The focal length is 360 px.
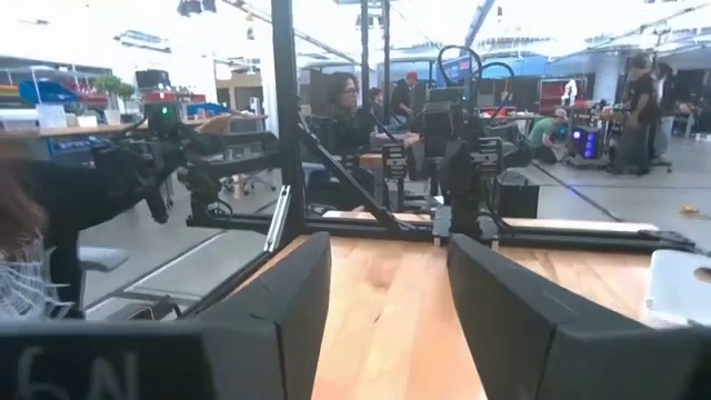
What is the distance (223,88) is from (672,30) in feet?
19.011

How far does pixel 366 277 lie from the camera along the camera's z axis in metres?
0.590

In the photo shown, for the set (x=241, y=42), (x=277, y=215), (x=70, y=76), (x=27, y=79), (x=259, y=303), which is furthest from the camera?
(x=241, y=42)

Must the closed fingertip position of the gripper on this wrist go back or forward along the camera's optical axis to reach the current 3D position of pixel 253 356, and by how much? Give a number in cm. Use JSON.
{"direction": "back", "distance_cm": 5.7}

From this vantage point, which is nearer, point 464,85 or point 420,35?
point 464,85

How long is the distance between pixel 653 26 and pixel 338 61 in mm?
3938

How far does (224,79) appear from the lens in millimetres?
5007

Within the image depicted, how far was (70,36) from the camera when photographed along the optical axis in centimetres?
386.6

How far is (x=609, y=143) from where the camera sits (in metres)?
4.775

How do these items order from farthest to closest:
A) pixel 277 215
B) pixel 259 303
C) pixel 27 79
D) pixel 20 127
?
pixel 27 79 → pixel 20 127 → pixel 277 215 → pixel 259 303

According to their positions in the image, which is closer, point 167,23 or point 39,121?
point 39,121

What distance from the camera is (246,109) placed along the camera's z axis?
200.73 inches

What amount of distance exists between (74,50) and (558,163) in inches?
238.00

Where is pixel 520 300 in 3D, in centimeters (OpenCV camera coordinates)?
(3.2, 2.0, 6.9)

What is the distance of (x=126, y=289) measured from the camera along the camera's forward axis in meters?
2.492

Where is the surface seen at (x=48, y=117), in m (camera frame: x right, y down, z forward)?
(-2.809, -0.736, 3.287)

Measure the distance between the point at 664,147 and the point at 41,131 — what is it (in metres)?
7.025

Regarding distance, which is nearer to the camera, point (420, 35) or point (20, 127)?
point (20, 127)

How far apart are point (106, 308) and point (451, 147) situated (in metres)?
2.532

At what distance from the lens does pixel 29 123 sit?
3184 millimetres

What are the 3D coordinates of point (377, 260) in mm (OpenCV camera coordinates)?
(40, 113, 655)

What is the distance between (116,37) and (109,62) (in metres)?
0.322

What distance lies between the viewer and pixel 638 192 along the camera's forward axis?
3.945 meters

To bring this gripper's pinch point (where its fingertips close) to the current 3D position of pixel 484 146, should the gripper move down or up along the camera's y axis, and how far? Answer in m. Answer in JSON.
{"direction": "up", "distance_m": 0.095}

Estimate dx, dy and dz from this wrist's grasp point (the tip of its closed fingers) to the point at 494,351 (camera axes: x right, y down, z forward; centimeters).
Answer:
(2.0, 1.5, -3.0)

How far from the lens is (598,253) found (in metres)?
0.650

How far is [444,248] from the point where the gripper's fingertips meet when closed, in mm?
616
